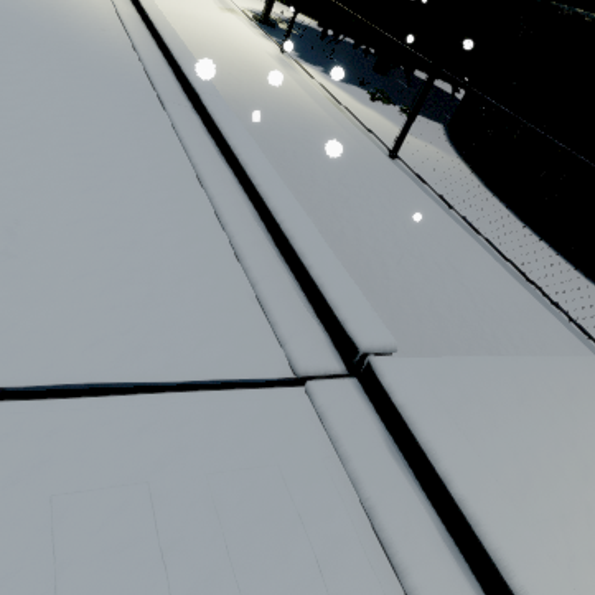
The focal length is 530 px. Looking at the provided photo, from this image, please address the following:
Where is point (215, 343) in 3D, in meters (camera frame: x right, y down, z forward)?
(-0.53, 0.29, 3.46)

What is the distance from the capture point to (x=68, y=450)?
98.9 inches

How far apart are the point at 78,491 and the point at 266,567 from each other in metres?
0.90

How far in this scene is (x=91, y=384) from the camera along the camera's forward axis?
310 cm

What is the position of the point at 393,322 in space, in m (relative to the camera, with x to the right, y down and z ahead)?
(0.89, 0.22, 4.86)

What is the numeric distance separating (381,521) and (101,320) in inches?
78.0

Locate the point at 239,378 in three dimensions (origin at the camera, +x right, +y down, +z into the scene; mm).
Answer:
(-354, 496, 3308)

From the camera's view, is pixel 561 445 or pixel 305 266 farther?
pixel 305 266

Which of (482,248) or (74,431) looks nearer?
(74,431)

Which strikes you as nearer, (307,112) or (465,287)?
(465,287)

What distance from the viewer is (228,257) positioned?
4.32 metres

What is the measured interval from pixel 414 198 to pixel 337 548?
536cm

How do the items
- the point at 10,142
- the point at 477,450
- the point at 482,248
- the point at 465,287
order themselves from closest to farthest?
the point at 477,450 < the point at 10,142 < the point at 465,287 < the point at 482,248

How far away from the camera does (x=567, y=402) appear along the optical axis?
406cm

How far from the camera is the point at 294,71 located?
10685 mm

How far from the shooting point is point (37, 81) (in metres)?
5.66

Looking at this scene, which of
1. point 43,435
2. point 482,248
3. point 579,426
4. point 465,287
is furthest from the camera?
point 482,248

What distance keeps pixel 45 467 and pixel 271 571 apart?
1108 mm

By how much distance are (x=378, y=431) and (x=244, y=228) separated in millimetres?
2219

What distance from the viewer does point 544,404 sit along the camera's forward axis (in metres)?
3.90

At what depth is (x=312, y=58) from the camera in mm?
12753

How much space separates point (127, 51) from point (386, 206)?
457cm

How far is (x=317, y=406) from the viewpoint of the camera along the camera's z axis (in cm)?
330
